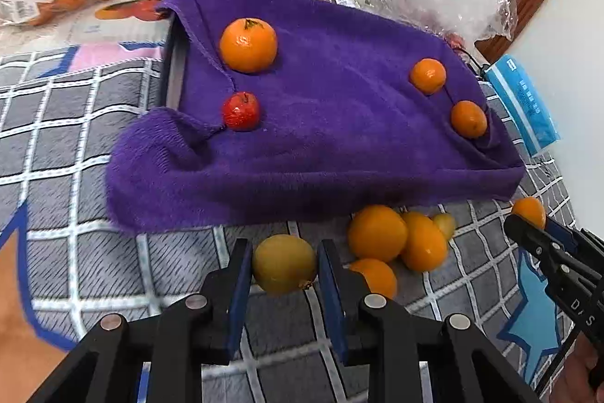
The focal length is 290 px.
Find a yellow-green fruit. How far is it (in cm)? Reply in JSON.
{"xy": [284, 264], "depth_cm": 11.1}
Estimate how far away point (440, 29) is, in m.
0.316
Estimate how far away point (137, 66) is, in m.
0.180
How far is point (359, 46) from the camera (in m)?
0.273
